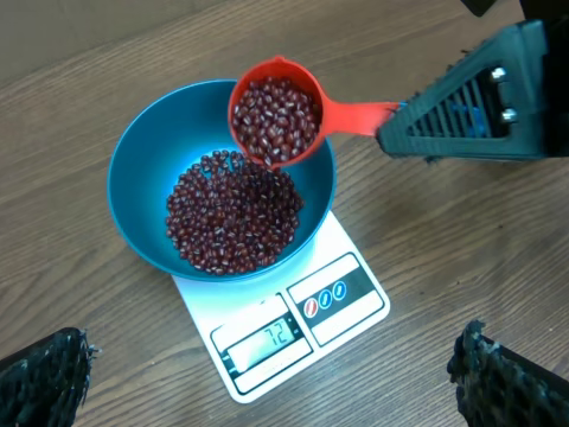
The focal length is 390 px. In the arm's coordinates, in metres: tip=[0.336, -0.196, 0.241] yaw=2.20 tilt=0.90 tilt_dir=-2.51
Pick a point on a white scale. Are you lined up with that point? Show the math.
White scale: pixel (279, 318)
Where the gripper would land if lowered vertically: (272, 383)
Error right in the image ≈ 0.004 m
Error up in the image ≈ 0.050 m
Image right, in the arm's axes = (cos(yaw), sin(yaw)) = (cos(2.20), sin(2.20)) = (-0.589, 0.808)
Image up, in the arm's axes = (-sin(yaw), cos(yaw)) = (-0.808, -0.589)
Move = error right × image right + error up × image up = 0.004 × (-0.589, 0.808) + 0.050 × (-0.808, -0.589) = (-0.043, -0.026) m
Target = tip + move = (0.336, -0.196) + (-0.043, -0.026) = (0.293, -0.222) m
Distance to move = √((-0.043)² + (-0.026)²) = 0.050 m
Lined up (within 0.02 m)? 0.050 ≥ 0.02, so no
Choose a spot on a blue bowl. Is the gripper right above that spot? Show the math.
Blue bowl: pixel (176, 132)
Where the gripper would land if lowered vertically: (272, 383)
Error right in the image ≈ -0.087 m
Error up in the image ≈ 0.195 m
Image right, in the arm's axes = (cos(yaw), sin(yaw)) = (cos(2.20), sin(2.20)) = (-0.589, 0.808)
Image up, in the arm's axes = (-sin(yaw), cos(yaw)) = (-0.808, -0.589)
Move = error right × image right + error up × image up = -0.087 × (-0.589, 0.808) + 0.195 × (-0.808, -0.589) = (-0.106, -0.185) m
Target = tip + move = (0.336, -0.196) + (-0.106, -0.185) = (0.230, -0.381) m
Distance to move = √((-0.106)² + (-0.185)²) = 0.213 m
Lined up (within 0.02 m)? 0.213 ≥ 0.02, so no
